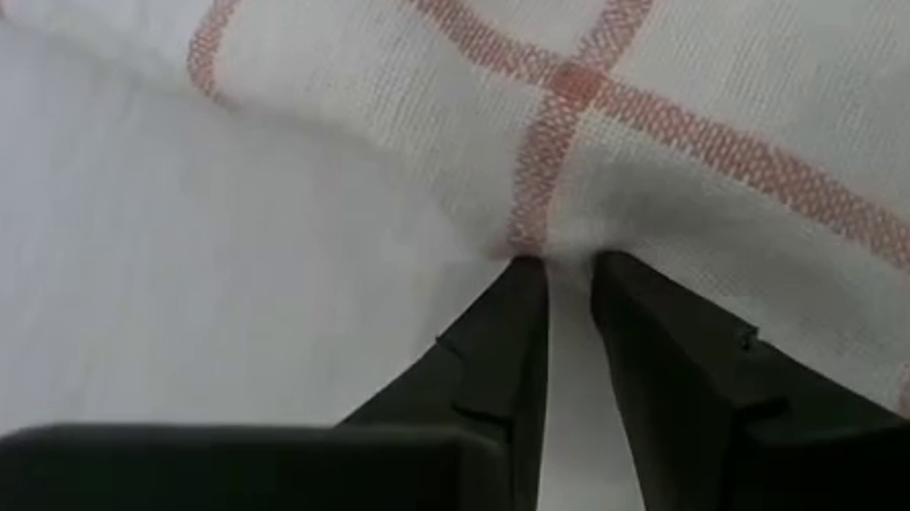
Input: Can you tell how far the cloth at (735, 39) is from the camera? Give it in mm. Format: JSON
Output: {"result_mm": 101}
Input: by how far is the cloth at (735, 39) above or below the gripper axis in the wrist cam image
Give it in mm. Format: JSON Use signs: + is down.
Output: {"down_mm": -41}
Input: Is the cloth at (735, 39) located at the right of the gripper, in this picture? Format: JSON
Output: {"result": true}
